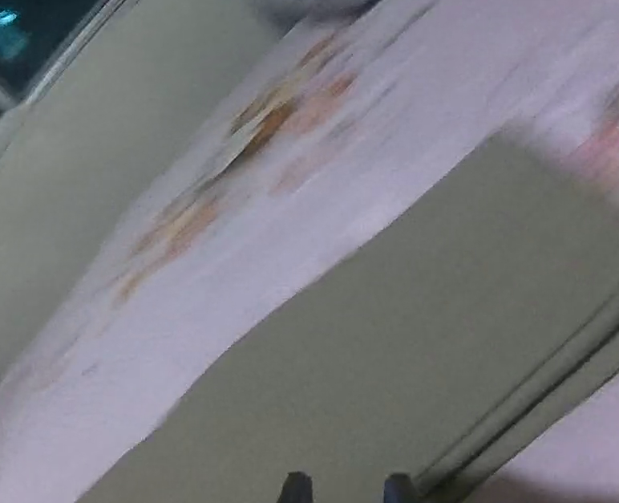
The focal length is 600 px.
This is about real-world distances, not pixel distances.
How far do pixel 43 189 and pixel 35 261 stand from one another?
0.778ft

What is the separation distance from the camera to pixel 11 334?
74.13 inches

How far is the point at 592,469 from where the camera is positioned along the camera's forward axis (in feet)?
0.501

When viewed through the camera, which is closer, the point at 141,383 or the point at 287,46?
the point at 141,383

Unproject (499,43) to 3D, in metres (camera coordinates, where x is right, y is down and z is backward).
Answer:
(0.127, -0.147, -0.384)

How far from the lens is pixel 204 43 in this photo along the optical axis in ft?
5.806

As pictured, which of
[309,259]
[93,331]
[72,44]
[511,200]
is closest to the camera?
[511,200]

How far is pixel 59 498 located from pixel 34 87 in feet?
5.387

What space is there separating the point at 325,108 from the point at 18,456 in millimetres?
587

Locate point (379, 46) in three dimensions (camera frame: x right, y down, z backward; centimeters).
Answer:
(7.1, -22.0, -61.2)

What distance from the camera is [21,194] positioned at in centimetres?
179.5

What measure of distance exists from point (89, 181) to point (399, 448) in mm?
1806

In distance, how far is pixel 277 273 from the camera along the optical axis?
387mm

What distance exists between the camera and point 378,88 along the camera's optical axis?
511mm

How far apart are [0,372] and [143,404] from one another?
1.799m

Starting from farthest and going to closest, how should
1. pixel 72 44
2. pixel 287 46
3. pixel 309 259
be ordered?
pixel 72 44, pixel 287 46, pixel 309 259

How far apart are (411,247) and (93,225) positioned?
5.693 feet

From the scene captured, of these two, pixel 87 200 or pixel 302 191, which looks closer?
pixel 302 191

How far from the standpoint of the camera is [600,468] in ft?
0.495

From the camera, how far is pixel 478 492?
0.173 m

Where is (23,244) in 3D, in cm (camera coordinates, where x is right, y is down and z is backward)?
(-94.1, -5.3, -182.9)

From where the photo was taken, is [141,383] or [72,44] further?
[72,44]

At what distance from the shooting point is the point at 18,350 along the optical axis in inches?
74.78
